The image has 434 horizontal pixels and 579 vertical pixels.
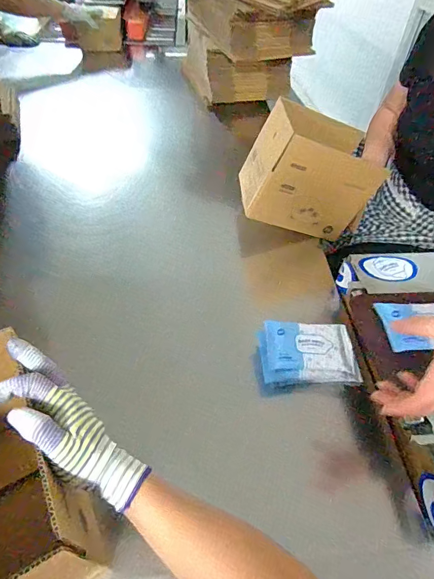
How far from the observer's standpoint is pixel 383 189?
100.4cm

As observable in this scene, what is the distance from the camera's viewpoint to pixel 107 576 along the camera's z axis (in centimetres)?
43.3

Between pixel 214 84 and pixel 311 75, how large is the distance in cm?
105.5

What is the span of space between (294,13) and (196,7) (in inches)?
14.72

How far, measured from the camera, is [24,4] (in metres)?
1.67

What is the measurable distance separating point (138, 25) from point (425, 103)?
65.62 inches

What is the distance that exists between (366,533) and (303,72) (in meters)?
2.16

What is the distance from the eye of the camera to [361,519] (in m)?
0.61

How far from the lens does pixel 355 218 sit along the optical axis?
849mm

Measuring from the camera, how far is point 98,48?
1861mm

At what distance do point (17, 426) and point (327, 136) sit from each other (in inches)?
38.29

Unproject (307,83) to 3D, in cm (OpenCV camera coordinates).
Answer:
(50.7, -115.2, 210.8)

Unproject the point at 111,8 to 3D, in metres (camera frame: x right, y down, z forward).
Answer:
(-0.512, -1.362, 1.823)

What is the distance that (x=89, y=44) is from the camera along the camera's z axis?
1.84 m

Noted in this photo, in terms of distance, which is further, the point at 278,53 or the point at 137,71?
the point at 137,71

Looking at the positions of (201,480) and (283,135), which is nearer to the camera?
(283,135)

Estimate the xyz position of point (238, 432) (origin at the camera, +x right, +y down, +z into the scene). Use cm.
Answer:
(5.2, 35.5, 93.7)

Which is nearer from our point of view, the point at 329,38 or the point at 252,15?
the point at 252,15

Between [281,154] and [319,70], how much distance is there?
1665mm

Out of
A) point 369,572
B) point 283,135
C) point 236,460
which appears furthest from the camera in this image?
point 236,460

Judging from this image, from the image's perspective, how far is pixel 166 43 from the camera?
213.6 centimetres

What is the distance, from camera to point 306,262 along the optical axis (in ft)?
3.08

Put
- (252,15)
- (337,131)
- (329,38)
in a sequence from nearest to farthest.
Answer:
(337,131) → (252,15) → (329,38)
